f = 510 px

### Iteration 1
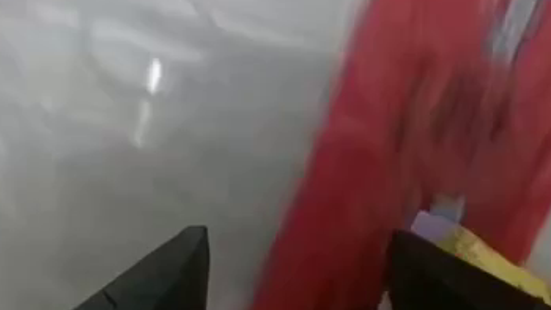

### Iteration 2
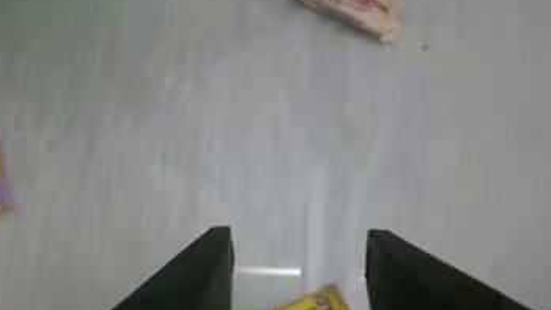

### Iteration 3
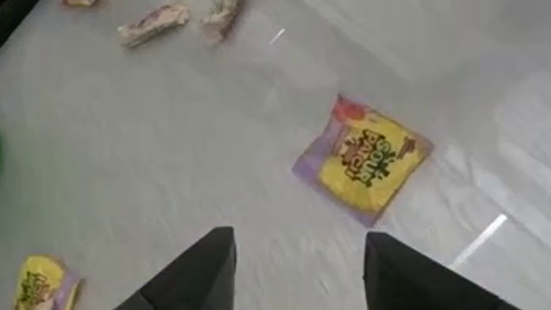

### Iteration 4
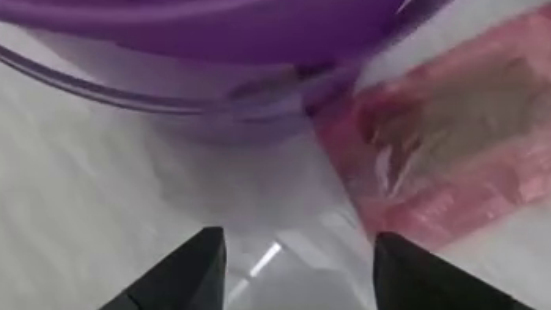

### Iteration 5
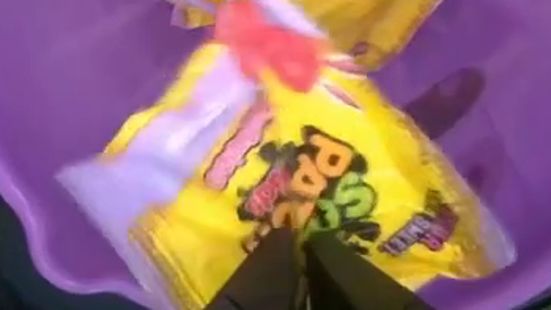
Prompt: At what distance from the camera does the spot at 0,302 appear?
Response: Around 1.025 meters

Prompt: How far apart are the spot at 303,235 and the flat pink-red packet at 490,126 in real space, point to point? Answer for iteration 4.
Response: Around 0.079 meters

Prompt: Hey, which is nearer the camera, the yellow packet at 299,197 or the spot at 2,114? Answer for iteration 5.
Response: The yellow packet at 299,197

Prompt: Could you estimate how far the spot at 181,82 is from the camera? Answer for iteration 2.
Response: Around 0.354 meters

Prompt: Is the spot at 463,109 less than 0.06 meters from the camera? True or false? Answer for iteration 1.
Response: False

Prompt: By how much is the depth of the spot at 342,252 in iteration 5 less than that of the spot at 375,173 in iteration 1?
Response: 0.024 meters

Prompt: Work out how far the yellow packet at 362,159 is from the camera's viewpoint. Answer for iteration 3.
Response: Around 0.380 meters

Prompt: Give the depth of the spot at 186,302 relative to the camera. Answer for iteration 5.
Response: Around 0.110 meters

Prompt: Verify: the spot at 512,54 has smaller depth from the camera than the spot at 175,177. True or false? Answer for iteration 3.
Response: True

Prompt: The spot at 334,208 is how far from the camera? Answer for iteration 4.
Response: Around 0.183 meters

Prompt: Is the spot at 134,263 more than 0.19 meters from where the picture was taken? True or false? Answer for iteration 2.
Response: True

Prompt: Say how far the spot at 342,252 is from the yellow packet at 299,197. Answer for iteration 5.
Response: Around 0.017 meters

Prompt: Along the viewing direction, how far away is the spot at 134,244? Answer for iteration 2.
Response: Around 0.319 meters

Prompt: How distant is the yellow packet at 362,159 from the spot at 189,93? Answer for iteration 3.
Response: Around 0.191 meters

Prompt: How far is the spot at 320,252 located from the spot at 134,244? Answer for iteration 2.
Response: Around 0.119 meters

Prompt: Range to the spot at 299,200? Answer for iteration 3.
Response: Around 0.399 meters

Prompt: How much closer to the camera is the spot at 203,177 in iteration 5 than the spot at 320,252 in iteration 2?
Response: 0.224 meters

